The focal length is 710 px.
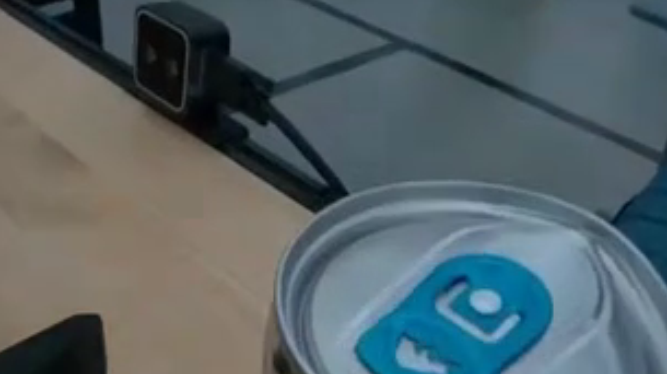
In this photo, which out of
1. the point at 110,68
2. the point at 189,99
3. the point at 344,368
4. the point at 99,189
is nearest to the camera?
the point at 344,368

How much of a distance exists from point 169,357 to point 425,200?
175 mm

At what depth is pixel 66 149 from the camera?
1.149 ft

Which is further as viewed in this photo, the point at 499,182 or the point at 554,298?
the point at 499,182

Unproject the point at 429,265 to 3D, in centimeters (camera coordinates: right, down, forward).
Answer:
(1.2, 1.0, 9.2)

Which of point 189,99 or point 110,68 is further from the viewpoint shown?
point 110,68

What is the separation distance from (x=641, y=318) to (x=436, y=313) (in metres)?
0.03

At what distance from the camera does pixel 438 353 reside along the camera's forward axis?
0.265 feet

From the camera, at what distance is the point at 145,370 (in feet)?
0.80

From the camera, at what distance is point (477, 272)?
0.09 meters

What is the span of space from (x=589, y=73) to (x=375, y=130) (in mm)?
964

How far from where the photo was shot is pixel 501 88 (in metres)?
2.38

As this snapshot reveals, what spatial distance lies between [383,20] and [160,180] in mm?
2519

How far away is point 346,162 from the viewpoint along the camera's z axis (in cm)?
190.8

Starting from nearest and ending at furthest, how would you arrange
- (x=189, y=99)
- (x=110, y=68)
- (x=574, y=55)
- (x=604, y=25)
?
1. (x=189, y=99)
2. (x=110, y=68)
3. (x=574, y=55)
4. (x=604, y=25)

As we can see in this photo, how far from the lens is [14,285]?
0.27 m

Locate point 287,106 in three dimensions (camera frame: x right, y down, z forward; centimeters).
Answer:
(-13.7, -23.7, 212.5)

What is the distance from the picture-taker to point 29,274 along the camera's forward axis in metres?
0.28

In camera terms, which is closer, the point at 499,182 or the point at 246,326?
the point at 246,326

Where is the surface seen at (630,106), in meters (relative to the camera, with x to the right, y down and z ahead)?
(0.980, -0.263, 2.379)

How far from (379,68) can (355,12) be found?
1.584 ft

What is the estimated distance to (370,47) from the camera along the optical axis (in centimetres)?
254.0

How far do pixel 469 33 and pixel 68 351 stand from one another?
2762mm
